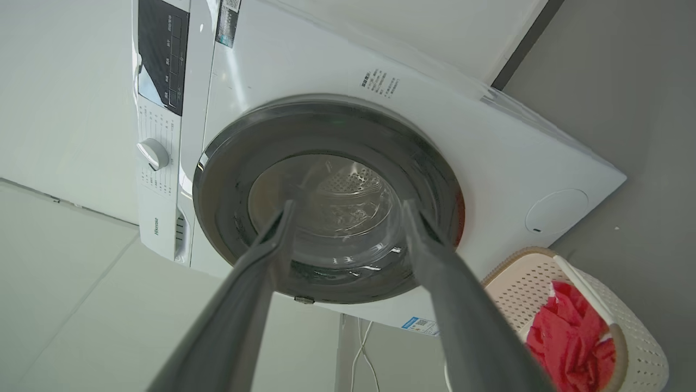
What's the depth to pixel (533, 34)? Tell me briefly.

Somewhere near 81.6 centimetres.

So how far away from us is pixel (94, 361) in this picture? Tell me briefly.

I'd say 97.6 centimetres.

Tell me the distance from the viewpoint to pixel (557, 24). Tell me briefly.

About 76.7 centimetres.

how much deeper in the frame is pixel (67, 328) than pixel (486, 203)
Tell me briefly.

Pixel (67, 328) sits 52.4 centimetres further back.

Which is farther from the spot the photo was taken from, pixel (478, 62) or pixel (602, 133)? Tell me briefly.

My answer is pixel (478, 62).

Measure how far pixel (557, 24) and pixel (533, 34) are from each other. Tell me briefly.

Around 6.3 centimetres.

